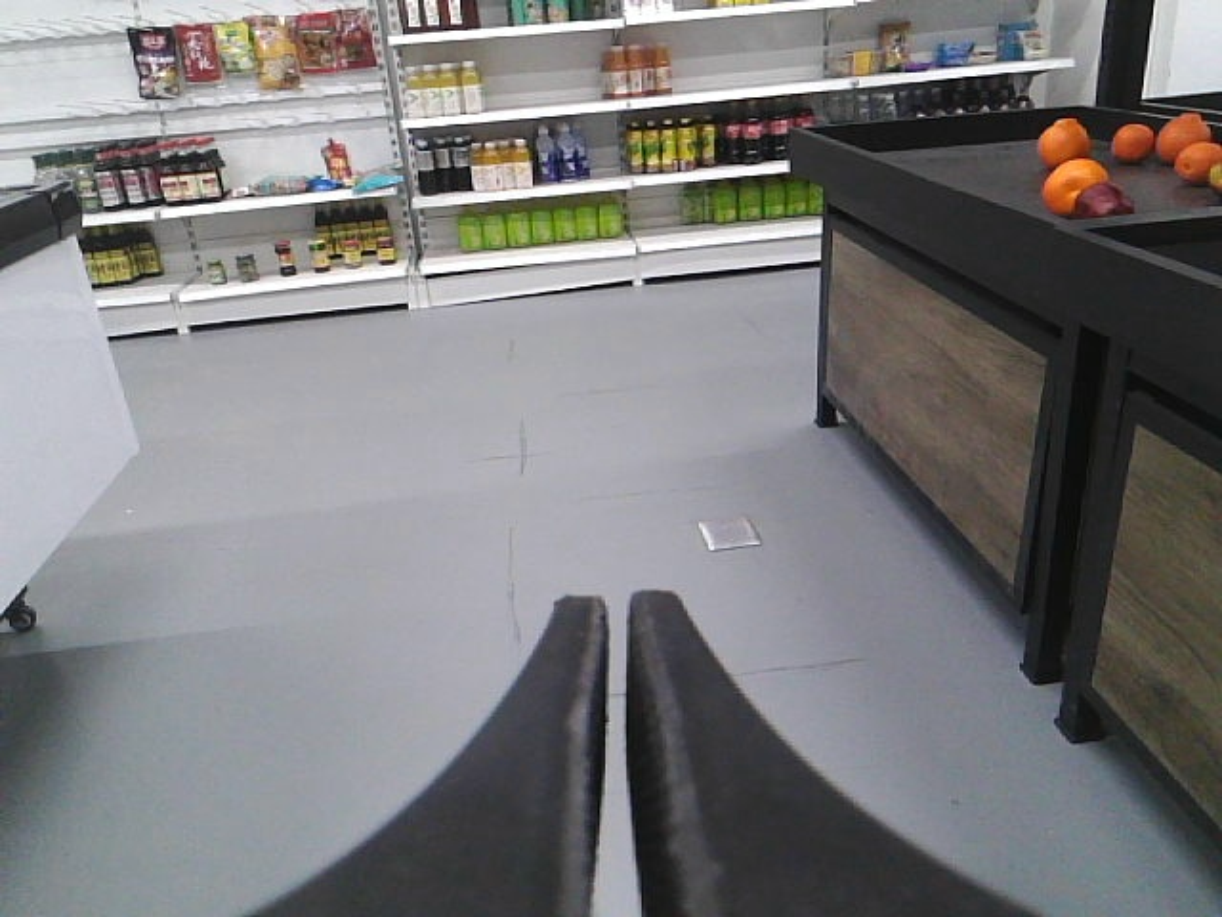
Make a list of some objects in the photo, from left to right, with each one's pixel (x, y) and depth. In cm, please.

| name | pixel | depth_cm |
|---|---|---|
| white checkout counter | [65, 425] | 159.7 |
| red snack bag | [197, 44] | 381.4 |
| white store shelf | [199, 291] | 387.4 |
| red snack bag | [356, 39] | 387.1 |
| green jar | [470, 237] | 404.0 |
| green jar | [518, 222] | 403.1 |
| green jar | [541, 220] | 404.1 |
| green jar | [562, 216] | 405.2 |
| white store shelf | [566, 253] | 398.8 |
| white store shelf | [610, 184] | 391.6 |
| white store shelf | [699, 235] | 406.8 |
| green jar | [749, 193] | 412.3 |
| orange fruit | [1062, 188] | 146.5 |
| orange fruit | [1066, 140] | 183.6 |
| orange fruit | [1133, 142] | 190.3 |
| orange fruit | [1179, 132] | 184.6 |
| orange fruit | [1194, 163] | 169.0 |

